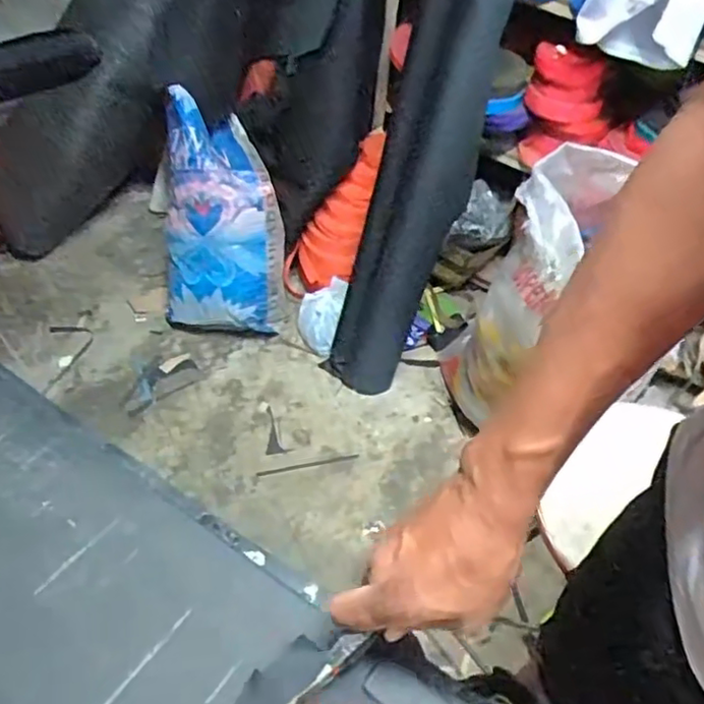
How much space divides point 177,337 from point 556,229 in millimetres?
982

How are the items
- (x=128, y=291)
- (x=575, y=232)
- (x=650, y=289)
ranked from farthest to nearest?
(x=128, y=291) → (x=575, y=232) → (x=650, y=289)

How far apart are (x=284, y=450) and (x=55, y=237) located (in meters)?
0.958

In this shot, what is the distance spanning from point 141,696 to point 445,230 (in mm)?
1398

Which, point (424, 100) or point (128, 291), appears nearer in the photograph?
point (424, 100)

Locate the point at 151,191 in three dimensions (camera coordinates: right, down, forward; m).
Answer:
(-0.595, -0.474, 1.903)

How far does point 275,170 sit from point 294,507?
89.4 centimetres

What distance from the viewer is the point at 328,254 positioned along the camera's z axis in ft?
5.617

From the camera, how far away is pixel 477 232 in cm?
166.9

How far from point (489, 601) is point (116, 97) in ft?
5.476

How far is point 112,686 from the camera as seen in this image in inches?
16.45

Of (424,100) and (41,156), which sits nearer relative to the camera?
(424,100)

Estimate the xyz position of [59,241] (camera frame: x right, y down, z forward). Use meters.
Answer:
(-0.837, -0.316, 1.840)

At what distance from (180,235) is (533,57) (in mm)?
887

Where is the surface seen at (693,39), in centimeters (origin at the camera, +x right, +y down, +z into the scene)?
(61.3, -56.2, 115.5)

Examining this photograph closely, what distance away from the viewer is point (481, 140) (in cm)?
148.5

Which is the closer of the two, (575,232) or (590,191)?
(575,232)

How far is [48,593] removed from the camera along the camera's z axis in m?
0.454

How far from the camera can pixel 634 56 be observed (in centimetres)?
118.5

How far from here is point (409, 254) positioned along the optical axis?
1.646 meters

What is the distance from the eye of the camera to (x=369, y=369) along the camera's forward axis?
177.1 centimetres

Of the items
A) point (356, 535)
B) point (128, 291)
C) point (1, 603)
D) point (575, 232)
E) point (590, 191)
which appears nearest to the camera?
point (1, 603)

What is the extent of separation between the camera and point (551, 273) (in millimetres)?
1083
